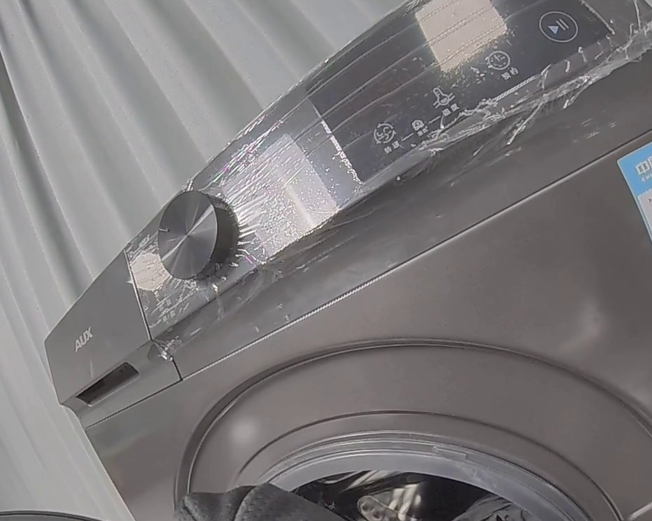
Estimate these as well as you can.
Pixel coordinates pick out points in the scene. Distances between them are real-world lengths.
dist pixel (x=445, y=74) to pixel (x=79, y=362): 0.382 m.
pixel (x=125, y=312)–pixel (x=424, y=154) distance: 0.250 m.
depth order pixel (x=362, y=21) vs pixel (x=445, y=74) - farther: Pixel (x=362, y=21).
